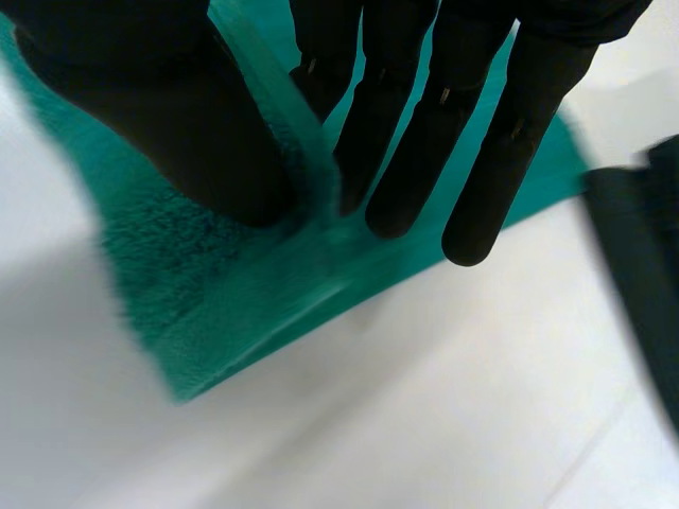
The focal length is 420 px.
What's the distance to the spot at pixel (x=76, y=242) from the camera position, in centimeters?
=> about 17.3 centimeters
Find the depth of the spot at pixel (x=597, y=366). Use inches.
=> about 9.4 inches
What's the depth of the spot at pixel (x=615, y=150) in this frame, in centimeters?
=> about 30.4 centimeters
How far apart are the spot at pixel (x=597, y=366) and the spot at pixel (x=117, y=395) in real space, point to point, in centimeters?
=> about 25.0 centimeters
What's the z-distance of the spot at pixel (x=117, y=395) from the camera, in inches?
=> about 6.6 inches
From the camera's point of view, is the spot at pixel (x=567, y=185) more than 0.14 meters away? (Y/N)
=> Y
